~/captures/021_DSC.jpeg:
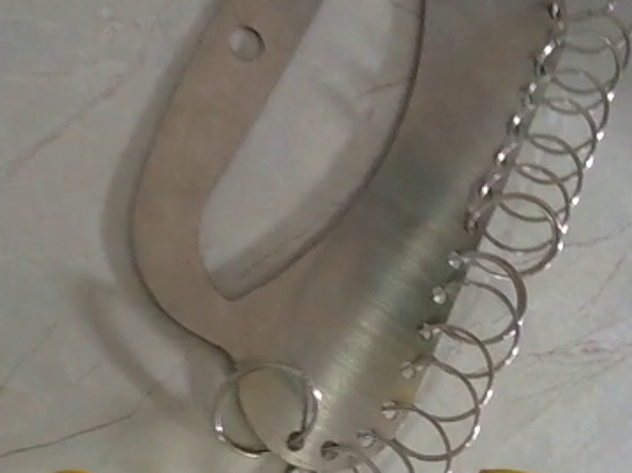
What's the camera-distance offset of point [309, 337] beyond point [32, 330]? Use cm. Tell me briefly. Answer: Just about 2.6 centimetres.
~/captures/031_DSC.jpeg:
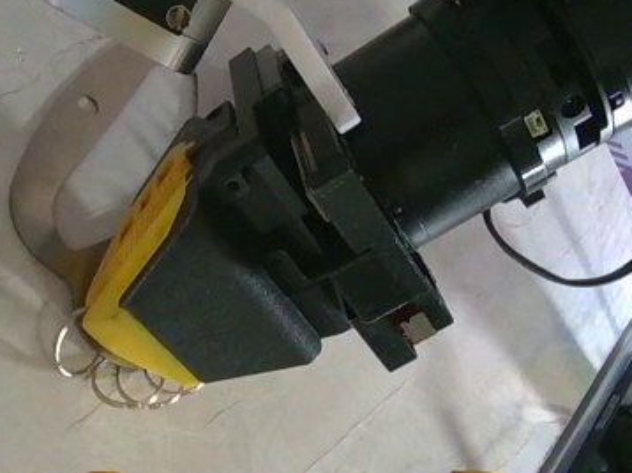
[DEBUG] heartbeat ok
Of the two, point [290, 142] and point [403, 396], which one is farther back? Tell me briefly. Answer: Point [403, 396] sits farther back.
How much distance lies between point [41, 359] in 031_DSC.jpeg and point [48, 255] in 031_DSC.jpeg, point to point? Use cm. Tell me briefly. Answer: It comes to 3.4 centimetres.
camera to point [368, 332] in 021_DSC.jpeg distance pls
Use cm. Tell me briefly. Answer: It's roughly 16.4 centimetres from the lens.
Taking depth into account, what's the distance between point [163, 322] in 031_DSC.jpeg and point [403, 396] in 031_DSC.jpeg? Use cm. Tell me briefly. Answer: Close to 17.0 centimetres.
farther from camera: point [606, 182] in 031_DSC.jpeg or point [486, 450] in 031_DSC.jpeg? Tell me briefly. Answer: The farther one is point [606, 182] in 031_DSC.jpeg.
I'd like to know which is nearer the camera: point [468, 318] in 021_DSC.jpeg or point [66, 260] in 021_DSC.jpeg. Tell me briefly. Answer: Point [66, 260] in 021_DSC.jpeg is closest.
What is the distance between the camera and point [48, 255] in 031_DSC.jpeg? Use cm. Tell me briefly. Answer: Maybe 22.0 centimetres.
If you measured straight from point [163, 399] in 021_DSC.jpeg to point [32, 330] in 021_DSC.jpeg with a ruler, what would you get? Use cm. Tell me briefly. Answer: Straight line: 3.0 centimetres.
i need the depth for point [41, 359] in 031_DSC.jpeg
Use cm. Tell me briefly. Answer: I'd say 20.8 centimetres.
